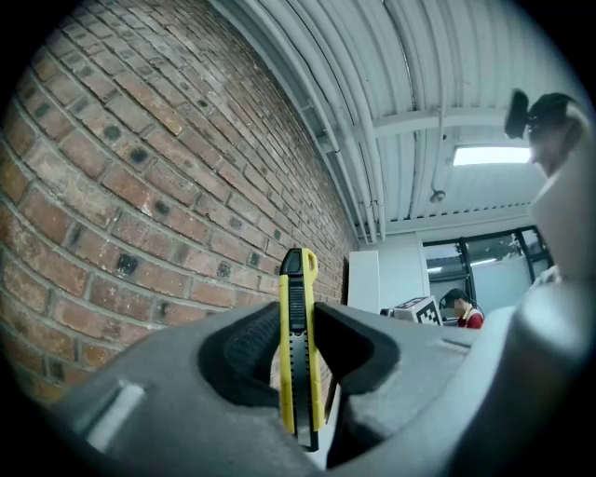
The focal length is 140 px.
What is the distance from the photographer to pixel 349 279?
119.0cm

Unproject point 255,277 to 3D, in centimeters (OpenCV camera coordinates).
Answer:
(-12.3, 11.7, 39.3)

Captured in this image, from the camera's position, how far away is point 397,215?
219.3cm

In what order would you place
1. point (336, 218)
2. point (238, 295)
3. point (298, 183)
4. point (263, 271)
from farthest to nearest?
point (336, 218) → point (298, 183) → point (263, 271) → point (238, 295)

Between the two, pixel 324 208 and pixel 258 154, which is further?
pixel 324 208

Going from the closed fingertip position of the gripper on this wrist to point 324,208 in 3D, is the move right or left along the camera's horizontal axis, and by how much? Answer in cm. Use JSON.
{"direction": "right", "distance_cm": 18.0}

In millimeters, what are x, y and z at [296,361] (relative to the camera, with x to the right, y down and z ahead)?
(-1, 106, 96)

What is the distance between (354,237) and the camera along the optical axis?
2.040m

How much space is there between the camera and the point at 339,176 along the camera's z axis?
1597mm

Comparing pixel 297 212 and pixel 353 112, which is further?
pixel 353 112

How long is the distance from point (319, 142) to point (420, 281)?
2.411m

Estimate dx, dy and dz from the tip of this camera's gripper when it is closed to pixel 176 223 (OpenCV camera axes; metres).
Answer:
(-0.246, -0.081, 0.116)

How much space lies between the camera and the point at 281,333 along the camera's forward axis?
10.2cm

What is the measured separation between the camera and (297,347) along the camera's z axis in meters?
0.100

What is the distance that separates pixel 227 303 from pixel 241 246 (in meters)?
0.150

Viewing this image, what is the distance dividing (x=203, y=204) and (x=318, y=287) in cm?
67.5

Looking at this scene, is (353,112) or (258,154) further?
(353,112)

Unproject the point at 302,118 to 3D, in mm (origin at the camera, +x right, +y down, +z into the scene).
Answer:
(30, -847, 830)

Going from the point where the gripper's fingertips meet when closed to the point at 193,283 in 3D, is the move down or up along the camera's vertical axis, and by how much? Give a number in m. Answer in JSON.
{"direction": "down", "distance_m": 0.042}

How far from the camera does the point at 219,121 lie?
0.304 metres

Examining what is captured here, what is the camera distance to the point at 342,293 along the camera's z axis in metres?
1.186

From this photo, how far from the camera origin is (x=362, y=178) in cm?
120.2

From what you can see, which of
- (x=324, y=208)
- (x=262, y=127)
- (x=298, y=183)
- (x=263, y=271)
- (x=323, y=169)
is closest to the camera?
(x=263, y=271)

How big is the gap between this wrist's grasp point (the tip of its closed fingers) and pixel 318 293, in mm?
701

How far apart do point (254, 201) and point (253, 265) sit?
0.191 meters

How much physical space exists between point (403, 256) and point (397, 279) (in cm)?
41.5
